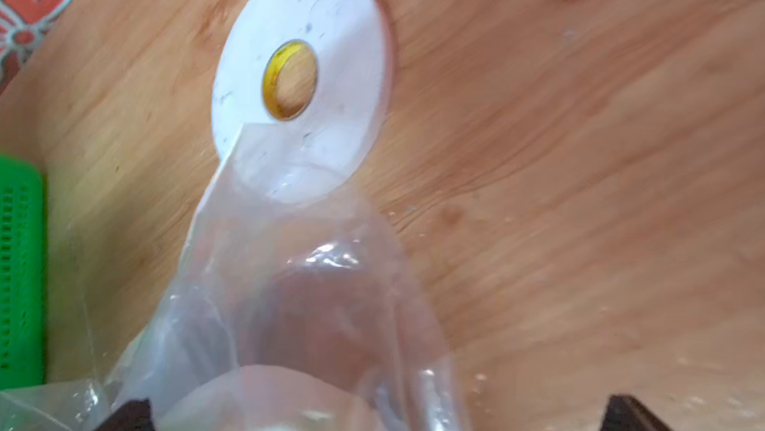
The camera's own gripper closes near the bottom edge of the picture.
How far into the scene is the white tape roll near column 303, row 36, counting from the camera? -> Roughly 25.1 centimeters from the viewpoint.
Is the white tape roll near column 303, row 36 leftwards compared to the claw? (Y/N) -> Y
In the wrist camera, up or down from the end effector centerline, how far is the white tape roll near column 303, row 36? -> A correction of 2.8 centimeters up.
